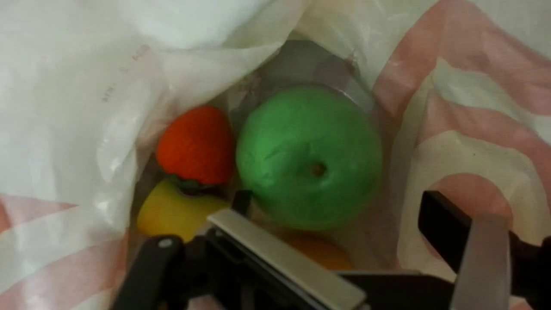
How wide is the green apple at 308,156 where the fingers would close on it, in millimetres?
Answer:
roughly 72 millimetres
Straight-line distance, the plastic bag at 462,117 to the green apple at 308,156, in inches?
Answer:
roughly 3.4 inches
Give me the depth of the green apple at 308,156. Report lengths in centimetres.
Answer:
roughly 15.2 centimetres
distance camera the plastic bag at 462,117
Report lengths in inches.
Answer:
roughly 6.6 inches
